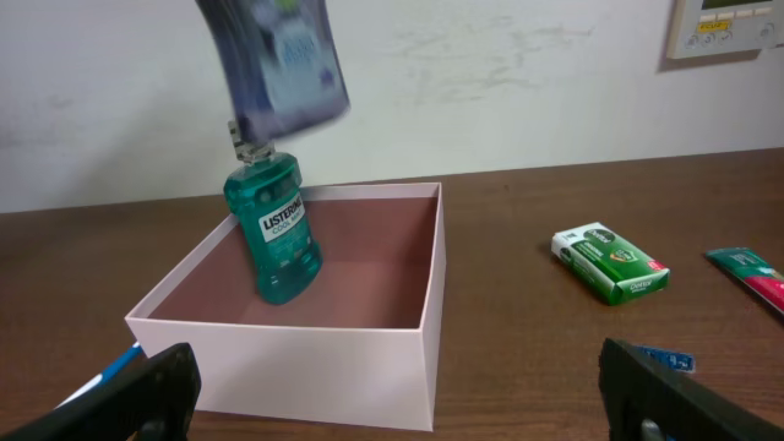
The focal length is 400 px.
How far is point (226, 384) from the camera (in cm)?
26.5
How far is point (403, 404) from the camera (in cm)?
24.6
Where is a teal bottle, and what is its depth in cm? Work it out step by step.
Location: (262, 185)
Edges: (239, 217), (302, 201)
Apparent span = √((302 − 239)² + (217 − 201)²) = 65 px
Physical span ≈ 5.8 cm
Distance = focal length × physical span / apparent span = 400 × 5.8 / 65 = 35.7 cm
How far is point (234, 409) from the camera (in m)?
0.282
